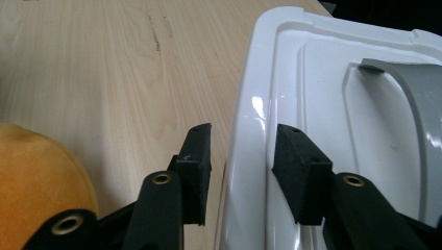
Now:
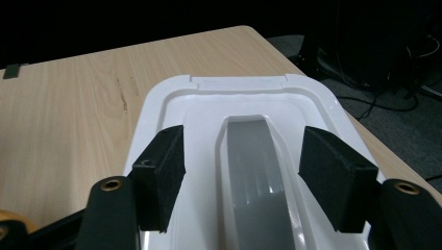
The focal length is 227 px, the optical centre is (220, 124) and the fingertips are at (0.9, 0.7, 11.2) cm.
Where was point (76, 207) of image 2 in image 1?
[109, 146]
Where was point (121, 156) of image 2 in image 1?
[156, 99]
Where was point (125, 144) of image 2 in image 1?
[160, 87]
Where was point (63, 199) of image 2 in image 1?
[95, 136]
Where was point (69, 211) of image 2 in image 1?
[102, 149]
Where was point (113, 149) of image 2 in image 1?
[146, 91]
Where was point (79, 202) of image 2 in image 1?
[112, 141]
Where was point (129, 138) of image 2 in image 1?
[164, 81]
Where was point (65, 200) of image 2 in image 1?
[97, 137]
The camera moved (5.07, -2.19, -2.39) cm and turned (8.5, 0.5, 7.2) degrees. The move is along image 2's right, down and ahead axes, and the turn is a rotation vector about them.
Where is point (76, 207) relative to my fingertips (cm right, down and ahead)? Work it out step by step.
In image 1: (109, 146)
Lens distortion: small
Corrected for the turn = (109, 146) rotated by (-8.5, -0.5, -7.2) degrees = (109, 195)
Parallax in x = 109 - 76 = 33 px
Pixels from centre = 109 - 220 = -111 px
Depth = (focal length · move right - pixels from centre · move ahead) / parallax = (227 · 5.07 - (-111) · (-2.39)) / 33 = (1150.89 - 265.29) / 33 = 885.6 / 33 = 26.8 cm
Right of the camera ≈ -17.2 cm
Down from the camera ≈ 9.9 cm
Offset = (right, down, depth) - fingertips = (-17.2, 9.9, 26.8) - (0.9, 0.7, 11.2) = (-18.1, 9.2, 15.6) cm
Is that point where the fingertips would close? no
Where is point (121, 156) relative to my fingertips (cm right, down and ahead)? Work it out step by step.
In image 1: (156, 99)
Lens distortion: small
Corrected for the turn = (156, 99) rotated by (-8.5, -0.5, -7.2) degrees = (154, 141)
Parallax in x = 154 - 121 = 33 px
Pixels from centre = 154 - 220 = -66 px
Depth = (focal length · move right - pixels from centre · move ahead) / parallax = (227 · 5.07 - (-66) · (-2.39)) / 33 = (1150.89 - 157.74) / 33 = 993.15 / 33 = 30.1 cm
Right of the camera = (x - centre x) · depth / focal length = (121 - 220) · 30.1 / 227 = -13.1 cm
Down from the camera = (y - centre y) · depth / focal length = (156 - 124) · 30.1 / 227 = 4.2 cm
Offset = (right, down, depth) - fingertips = (-13.1, 4.2, 30.1) - (0.9, 0.7, 11.2) = (-14.0, 3.5, 18.9) cm
Is that point where the fingertips would close? no
